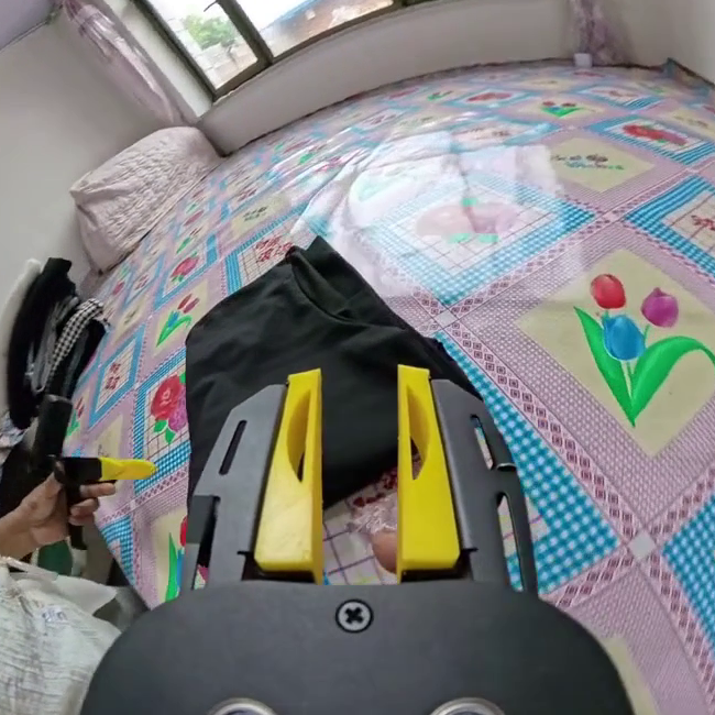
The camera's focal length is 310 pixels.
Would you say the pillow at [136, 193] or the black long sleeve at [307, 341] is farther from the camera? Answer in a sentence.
Seen from the camera, of the pillow at [136, 193] and the black long sleeve at [307, 341] the further one is the pillow.
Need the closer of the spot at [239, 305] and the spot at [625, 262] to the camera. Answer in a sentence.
Of the spot at [239, 305] and the spot at [625, 262], the lower depth value goes to the spot at [625, 262].
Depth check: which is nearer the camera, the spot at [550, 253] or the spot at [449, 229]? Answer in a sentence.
Of the two, the spot at [550, 253] and the spot at [449, 229], the one nearest the camera is the spot at [550, 253].
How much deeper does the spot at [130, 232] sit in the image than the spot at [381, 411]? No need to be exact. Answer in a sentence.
The front-to-back separation from the spot at [381, 411] back to the spot at [130, 232] is 126 cm.
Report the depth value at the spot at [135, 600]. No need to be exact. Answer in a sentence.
The range from the camera to the spot at [135, 600] is 30 cm.
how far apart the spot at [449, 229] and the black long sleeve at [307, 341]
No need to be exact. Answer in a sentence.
In the real scene, the spot at [449, 229] and the black long sleeve at [307, 341] are separated by 27 cm, point to point.
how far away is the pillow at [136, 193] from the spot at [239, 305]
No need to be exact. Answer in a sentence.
The spot at [239, 305] and the pillow at [136, 193] sit about 182 cm from each other.
